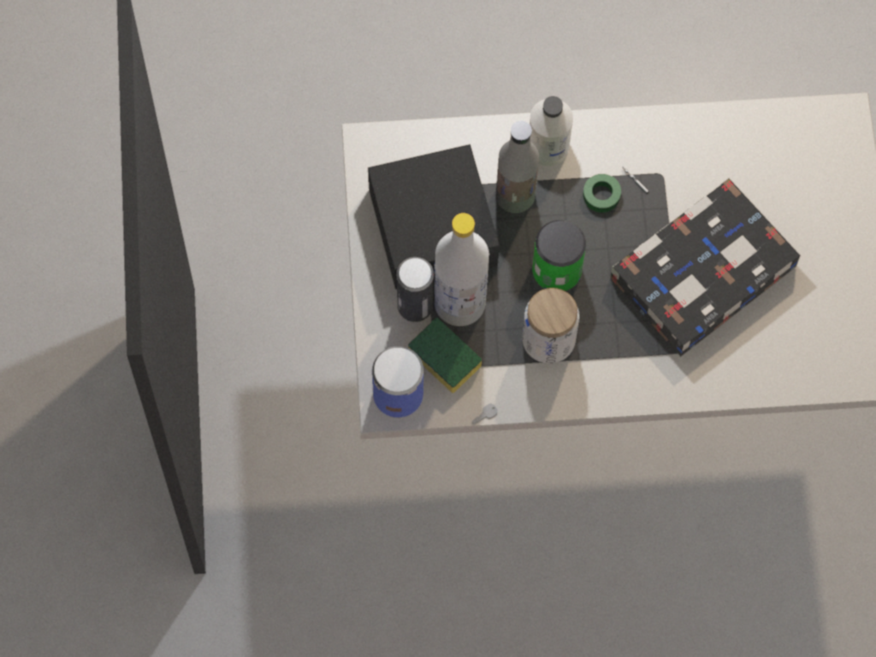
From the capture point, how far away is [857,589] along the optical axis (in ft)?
14.386

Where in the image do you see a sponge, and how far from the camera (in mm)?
(445,355), 3777 mm

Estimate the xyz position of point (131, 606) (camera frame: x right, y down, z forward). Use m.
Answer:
(-0.519, 0.471, 4.365)

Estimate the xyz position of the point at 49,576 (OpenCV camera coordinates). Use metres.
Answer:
(-0.661, 0.421, 4.383)

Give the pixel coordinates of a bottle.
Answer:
[551,130]

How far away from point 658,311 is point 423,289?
354mm

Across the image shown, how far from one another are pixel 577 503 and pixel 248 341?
0.644 meters

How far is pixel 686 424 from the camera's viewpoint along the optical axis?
4487 mm

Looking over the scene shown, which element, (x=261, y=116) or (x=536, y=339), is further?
(x=261, y=116)

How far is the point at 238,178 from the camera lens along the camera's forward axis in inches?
182.85

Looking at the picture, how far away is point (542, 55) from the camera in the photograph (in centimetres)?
473.6

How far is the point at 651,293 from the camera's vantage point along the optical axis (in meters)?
3.797

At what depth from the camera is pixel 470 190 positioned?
12.519 feet

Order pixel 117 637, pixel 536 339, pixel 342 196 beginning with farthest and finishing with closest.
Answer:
pixel 342 196 > pixel 117 637 > pixel 536 339

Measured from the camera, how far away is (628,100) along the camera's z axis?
4.705 m

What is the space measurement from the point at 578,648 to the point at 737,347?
0.761 m

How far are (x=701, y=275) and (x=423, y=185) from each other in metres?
0.432

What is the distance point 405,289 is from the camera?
3.711 m
